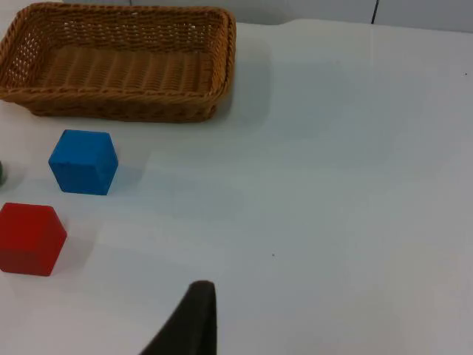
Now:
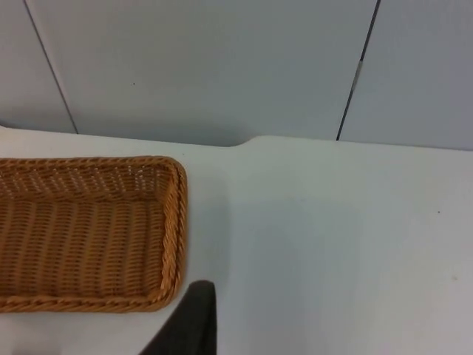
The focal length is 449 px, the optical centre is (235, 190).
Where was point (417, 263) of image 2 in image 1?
[445, 107]
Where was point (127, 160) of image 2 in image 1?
[183, 7]
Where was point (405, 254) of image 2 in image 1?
[434, 100]
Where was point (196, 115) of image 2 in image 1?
out of view
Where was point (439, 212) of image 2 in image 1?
[466, 74]
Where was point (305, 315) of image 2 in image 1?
[339, 136]
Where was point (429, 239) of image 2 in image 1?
[456, 91]
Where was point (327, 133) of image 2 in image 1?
[362, 18]
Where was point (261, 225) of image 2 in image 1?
[300, 77]
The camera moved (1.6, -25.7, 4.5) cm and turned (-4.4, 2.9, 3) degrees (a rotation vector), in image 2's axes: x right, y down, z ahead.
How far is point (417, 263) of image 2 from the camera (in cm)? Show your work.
Match in image 1: (445, 107)
Lens distortion: small
With the camera's turn undone = (445, 107) rotated by (4.4, -2.9, -3) degrees = (416, 63)
Parallax in y = 63 - 263 = -200 px
Pixels from centre = 63 - 190 = -127 px
Depth = (focal length * move down - pixels from centre * move ahead) / parallax = (449 * (-25.7) - (-127) * 4.5) / (-200) = (-11539.3 - (-571.5)) / (-200) = -10967.8 / (-200) = 54.8 cm
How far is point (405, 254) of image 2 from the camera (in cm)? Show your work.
Match in image 1: (434, 100)
Lens distortion: small
With the camera's turn undone = (434, 100) rotated by (4.4, -2.9, -3) degrees = (405, 56)
Parallax in y = 56 - 254 = -198 px
Pixels from centre = 56 - 190 = -134 px
Depth = (focal length * move down - pixels from centre * move ahead) / parallax = (449 * (-25.7) - (-134) * 4.5) / (-198) = (-11539.3 - (-603)) / (-198) = -10936.3 / (-198) = 55.2 cm
